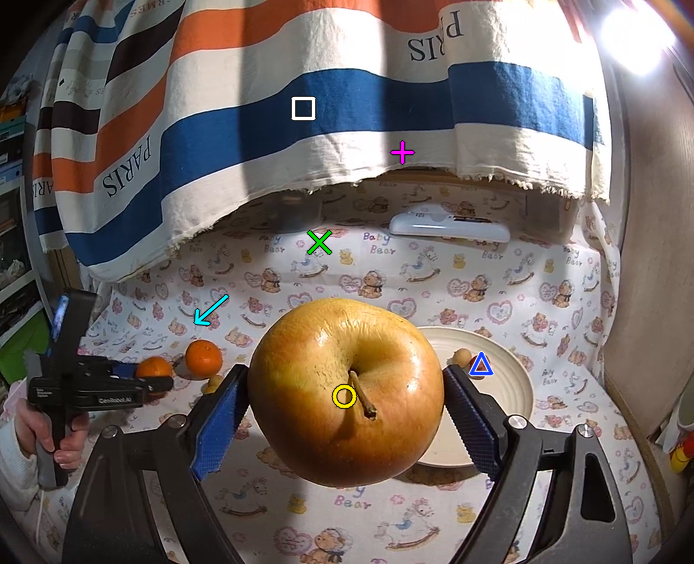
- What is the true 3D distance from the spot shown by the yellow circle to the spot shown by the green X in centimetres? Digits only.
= 24.4
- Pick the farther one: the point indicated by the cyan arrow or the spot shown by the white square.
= point indicated by the cyan arrow
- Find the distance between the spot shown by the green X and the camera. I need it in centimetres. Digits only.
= 30.7
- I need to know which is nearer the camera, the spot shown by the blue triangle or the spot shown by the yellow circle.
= spot shown by the yellow circle
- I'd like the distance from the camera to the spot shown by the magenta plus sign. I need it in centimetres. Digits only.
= 27.7
